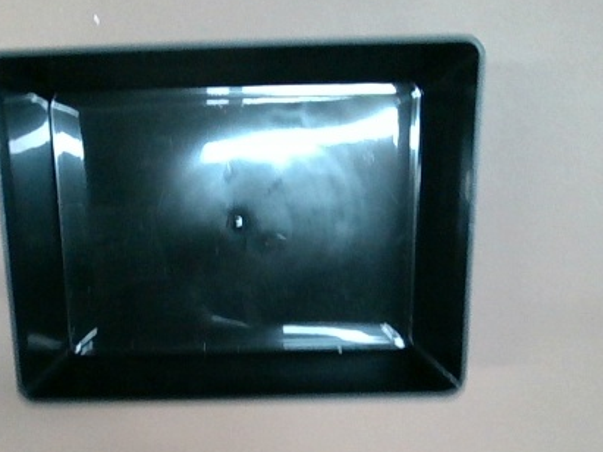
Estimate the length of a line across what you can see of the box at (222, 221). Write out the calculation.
True size ≈ 33.0 cm
Opposite edges: (3, 226), (471, 216)
Size in pixels = √((471 - 3)² + (226 - 216)²) = 468 px
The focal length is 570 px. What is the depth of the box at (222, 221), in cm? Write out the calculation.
Distance = focal length · true size / size in pixels = 570 · 33.0 / 468 = 40.2 cm
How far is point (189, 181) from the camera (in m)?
0.47
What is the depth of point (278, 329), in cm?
50.0
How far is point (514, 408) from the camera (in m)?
0.51
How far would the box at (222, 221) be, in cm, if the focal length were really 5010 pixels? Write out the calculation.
Distance = focal length · true size / size in pixels = 5010 · 33.0 / 468 = 353.3 cm
